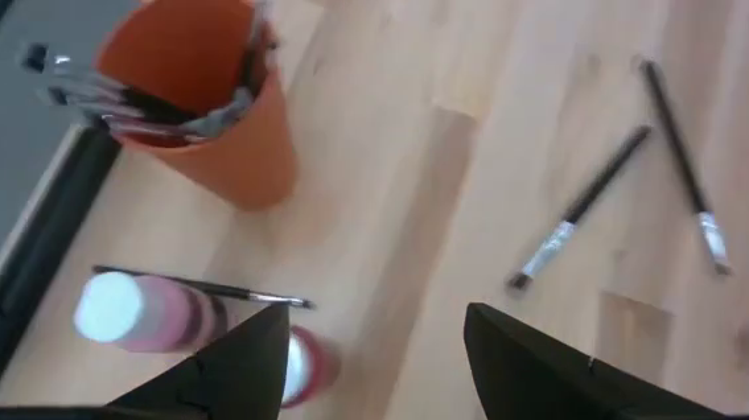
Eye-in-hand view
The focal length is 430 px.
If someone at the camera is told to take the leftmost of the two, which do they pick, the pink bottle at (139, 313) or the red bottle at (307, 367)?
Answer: the pink bottle
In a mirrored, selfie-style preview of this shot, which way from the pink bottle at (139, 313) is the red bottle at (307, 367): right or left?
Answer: left
